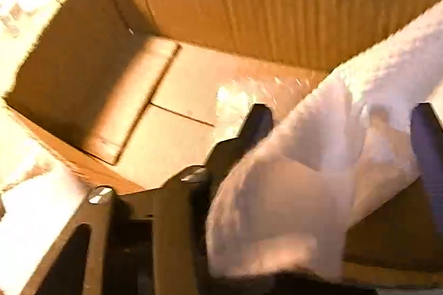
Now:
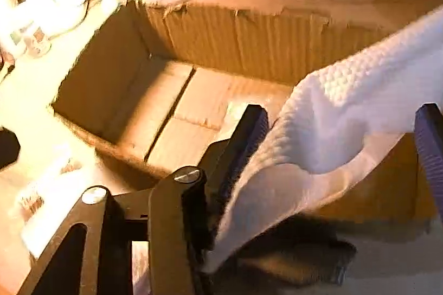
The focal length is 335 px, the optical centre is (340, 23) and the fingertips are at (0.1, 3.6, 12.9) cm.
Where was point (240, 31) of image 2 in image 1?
out of view
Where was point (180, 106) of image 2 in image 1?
[161, 91]
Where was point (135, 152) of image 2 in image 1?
[106, 149]
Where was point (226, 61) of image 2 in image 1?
[216, 36]
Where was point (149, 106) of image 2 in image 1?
[124, 93]
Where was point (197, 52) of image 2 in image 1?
[182, 25]
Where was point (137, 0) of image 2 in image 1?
out of view
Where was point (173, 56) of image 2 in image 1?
[155, 31]
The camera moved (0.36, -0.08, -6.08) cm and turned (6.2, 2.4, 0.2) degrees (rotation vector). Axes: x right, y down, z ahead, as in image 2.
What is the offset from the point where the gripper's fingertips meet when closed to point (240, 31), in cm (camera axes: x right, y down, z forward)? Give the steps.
Same point in image 1: out of view, so can't triangulate
Depth ≈ 24.7 cm
Right of the camera ≈ -7.6 cm
Down from the camera ≈ 0.6 cm
From the fingertips = (right, down, depth) − fingertips = (-7.6, 0.6, 24.7) − (0.1, 3.6, 12.9) = (-7.7, -3.0, 11.8) cm
Between the fingers? no
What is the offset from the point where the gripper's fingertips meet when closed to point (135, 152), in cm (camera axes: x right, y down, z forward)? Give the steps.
Same point in image 1: (106, 149)
Lens distortion: too large to triangulate
Depth ≈ 21.0 cm
Right of the camera ≈ -15.8 cm
Down from the camera ≈ 10.0 cm
From the fingertips = (right, down, depth) − fingertips = (-15.8, 10.0, 21.0) − (0.1, 3.6, 12.9) = (-15.9, 6.4, 8.1) cm
Between the fingers? no
